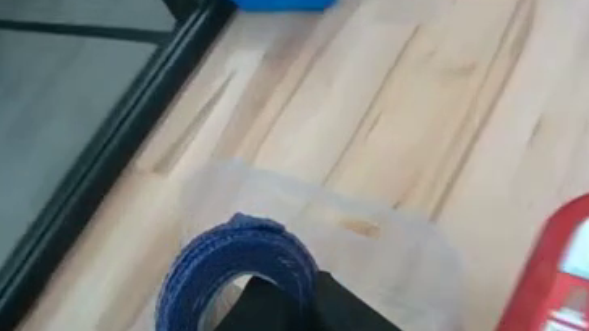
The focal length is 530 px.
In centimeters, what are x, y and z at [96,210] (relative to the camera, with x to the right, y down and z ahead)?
(-15.4, 3.5, 39.3)

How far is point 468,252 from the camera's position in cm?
25.5

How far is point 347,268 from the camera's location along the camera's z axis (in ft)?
0.908

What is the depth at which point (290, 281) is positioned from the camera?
3.97 inches

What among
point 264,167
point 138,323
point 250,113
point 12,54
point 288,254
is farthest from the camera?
point 12,54

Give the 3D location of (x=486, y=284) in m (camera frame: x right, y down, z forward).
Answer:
(0.086, 0.055, 0.242)

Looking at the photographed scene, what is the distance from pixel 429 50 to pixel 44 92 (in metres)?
2.275

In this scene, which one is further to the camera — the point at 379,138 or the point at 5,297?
the point at 5,297

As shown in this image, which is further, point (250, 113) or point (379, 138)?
point (250, 113)

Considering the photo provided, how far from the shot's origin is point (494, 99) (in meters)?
0.299

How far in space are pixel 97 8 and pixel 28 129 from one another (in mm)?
713

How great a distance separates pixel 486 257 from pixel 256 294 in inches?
7.30

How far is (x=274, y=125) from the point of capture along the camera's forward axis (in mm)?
362

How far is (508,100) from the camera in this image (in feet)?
0.966

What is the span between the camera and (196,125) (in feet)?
1.307

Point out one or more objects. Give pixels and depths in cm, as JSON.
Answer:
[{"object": "dark blue cylinder", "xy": [217, 281], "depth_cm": 10.1}]

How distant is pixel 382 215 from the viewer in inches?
11.27

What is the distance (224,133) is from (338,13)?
12.3 centimetres
